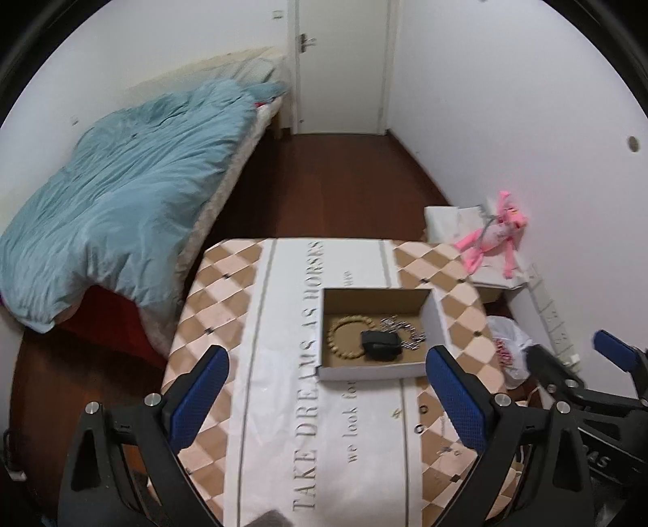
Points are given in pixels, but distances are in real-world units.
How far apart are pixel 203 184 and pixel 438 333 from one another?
630mm

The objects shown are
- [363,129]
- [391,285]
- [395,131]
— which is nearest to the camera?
[391,285]

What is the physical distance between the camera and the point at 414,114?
5.080 ft

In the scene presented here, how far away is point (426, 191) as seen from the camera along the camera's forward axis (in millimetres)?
1537

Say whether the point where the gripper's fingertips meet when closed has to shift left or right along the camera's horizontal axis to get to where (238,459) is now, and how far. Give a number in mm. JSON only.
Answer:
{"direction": "left", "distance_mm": 119}

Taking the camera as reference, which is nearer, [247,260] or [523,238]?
[247,260]

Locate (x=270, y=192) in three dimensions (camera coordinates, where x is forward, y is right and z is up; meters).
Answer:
(1.466, -0.339, 0.521)

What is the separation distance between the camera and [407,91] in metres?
1.54

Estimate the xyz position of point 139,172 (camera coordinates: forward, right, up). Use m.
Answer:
(0.602, -0.621, 0.346)

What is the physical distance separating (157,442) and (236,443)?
0.30m

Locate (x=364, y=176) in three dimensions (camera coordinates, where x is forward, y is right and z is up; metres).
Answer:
(1.620, 0.274, 0.691)

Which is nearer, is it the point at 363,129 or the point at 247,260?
the point at 247,260

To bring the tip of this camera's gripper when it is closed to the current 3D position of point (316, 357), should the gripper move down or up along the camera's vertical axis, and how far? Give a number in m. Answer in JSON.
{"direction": "down", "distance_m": 0.066}

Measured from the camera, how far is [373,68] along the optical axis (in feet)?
5.43

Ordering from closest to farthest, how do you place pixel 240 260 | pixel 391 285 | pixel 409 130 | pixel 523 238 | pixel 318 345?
1. pixel 318 345
2. pixel 391 285
3. pixel 240 260
4. pixel 523 238
5. pixel 409 130

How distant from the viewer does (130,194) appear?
390mm

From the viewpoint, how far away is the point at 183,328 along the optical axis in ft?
1.26

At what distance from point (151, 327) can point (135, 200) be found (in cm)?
27.5

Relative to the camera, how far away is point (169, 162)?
1.819 ft

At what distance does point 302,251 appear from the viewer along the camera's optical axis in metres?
0.51

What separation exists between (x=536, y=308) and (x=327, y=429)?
0.88 meters

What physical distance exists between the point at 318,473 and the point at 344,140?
7.811 ft

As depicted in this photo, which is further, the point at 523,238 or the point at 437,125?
the point at 437,125

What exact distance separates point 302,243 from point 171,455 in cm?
49.2

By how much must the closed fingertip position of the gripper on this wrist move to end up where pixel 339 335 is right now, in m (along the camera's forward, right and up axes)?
(0.258, 0.023, -0.060)

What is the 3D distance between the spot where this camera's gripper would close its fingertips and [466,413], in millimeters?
82

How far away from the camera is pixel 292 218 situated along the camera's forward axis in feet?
4.26
